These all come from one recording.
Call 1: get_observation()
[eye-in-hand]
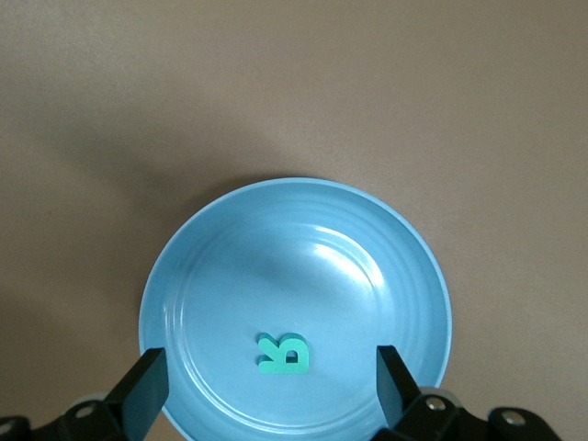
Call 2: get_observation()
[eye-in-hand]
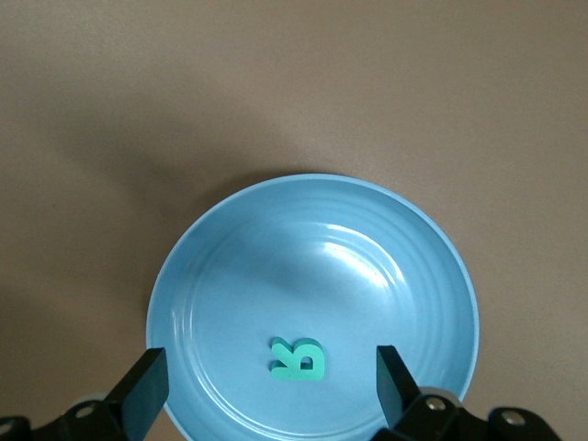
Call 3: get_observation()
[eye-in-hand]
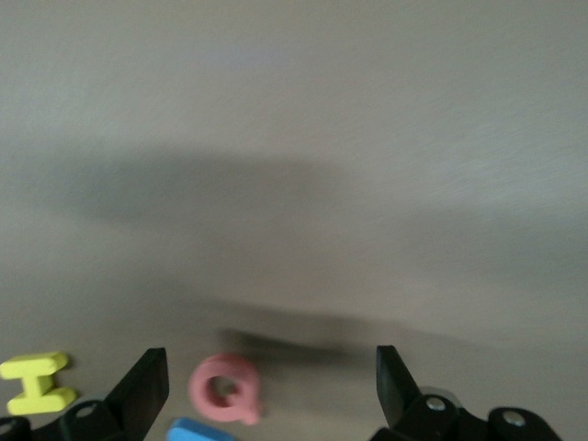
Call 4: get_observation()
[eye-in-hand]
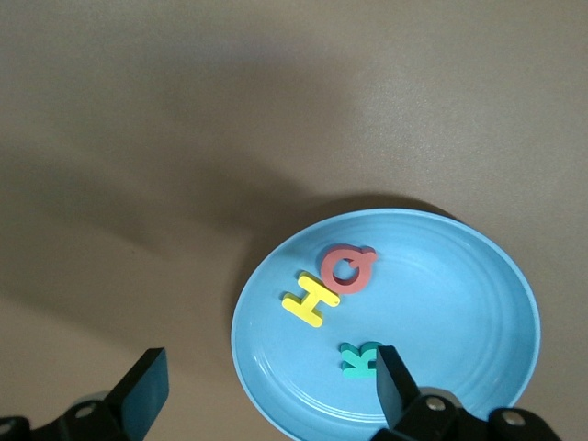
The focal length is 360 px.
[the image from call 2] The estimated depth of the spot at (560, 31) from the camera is 0.217 m.
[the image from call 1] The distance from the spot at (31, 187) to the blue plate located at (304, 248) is 0.182 m.
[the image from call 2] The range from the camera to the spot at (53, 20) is 0.207 m.
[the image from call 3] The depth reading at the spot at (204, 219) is 0.170 m.
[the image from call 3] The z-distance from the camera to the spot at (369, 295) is 0.168 m.
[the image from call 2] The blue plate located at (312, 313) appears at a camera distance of 0.227 m.
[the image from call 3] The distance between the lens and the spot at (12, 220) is 0.178 m.
